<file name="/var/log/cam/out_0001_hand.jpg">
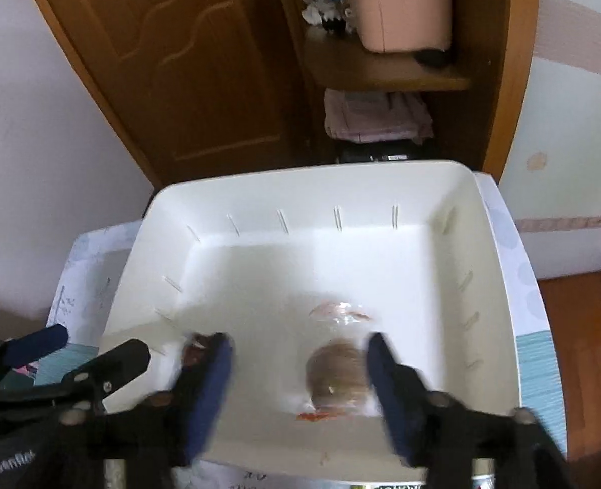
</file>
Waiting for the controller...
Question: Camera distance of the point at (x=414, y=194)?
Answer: 284 mm

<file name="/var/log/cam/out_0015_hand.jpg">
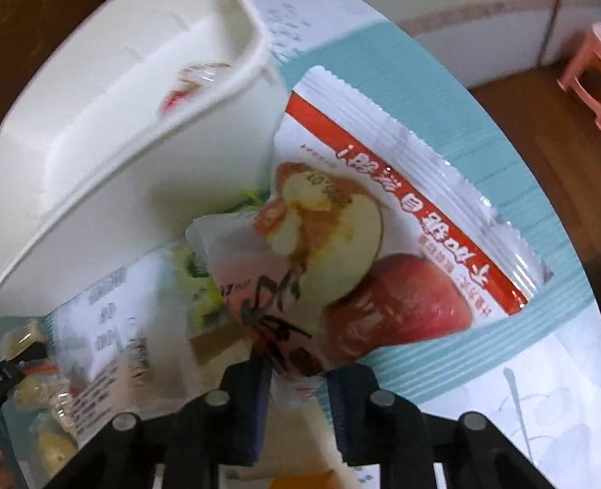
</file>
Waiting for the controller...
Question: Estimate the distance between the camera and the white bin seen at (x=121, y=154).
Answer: 102 mm

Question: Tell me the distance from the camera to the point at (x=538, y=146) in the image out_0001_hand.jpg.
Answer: 433 mm

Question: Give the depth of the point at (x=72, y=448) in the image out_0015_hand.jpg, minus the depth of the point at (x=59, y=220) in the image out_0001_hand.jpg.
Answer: -719 mm

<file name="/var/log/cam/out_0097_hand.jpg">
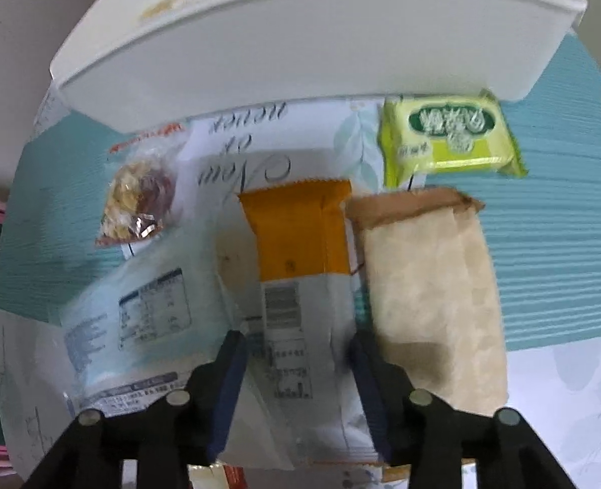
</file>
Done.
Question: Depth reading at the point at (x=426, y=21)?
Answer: 95 mm

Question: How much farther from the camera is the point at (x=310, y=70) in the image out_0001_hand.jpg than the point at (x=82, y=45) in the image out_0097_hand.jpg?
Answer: 342 mm

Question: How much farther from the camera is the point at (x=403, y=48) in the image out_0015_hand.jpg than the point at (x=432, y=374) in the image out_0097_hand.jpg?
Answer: 66 mm

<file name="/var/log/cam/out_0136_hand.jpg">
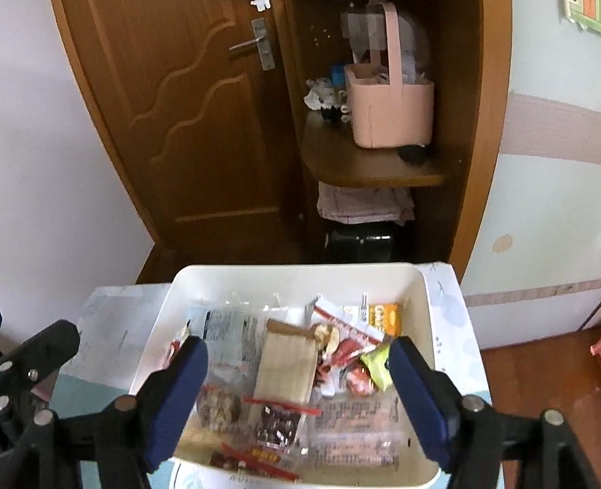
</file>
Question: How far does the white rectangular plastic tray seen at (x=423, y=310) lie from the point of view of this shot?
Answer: 317 mm

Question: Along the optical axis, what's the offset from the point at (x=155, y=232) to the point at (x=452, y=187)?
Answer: -964 mm

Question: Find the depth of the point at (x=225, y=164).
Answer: 1226 mm

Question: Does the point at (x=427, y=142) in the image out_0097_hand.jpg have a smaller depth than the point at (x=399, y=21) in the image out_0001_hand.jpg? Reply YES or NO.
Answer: YES

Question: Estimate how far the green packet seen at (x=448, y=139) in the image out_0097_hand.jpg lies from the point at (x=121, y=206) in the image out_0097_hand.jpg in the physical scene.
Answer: 183 mm

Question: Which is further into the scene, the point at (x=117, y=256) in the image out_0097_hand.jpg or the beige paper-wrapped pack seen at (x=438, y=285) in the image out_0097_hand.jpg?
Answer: The point at (x=117, y=256) in the image out_0097_hand.jpg

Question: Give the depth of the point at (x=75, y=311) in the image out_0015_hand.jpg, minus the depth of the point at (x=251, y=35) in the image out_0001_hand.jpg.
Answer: -653 mm

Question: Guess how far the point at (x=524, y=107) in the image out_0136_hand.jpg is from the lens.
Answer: 371 mm

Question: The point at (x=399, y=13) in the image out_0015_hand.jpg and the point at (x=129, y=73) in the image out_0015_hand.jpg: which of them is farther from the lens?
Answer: The point at (x=399, y=13) in the image out_0015_hand.jpg

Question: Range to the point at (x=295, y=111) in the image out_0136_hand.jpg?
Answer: 1035 mm

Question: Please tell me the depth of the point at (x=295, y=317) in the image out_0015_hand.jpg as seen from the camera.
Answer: 89 mm

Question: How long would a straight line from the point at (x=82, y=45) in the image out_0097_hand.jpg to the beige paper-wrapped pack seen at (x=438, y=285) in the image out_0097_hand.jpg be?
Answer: 286 mm

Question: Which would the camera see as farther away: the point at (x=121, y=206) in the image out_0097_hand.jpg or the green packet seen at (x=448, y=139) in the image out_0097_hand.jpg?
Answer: The point at (x=121, y=206) in the image out_0097_hand.jpg

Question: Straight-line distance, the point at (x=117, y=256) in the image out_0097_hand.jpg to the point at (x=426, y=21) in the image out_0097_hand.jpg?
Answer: 220 mm

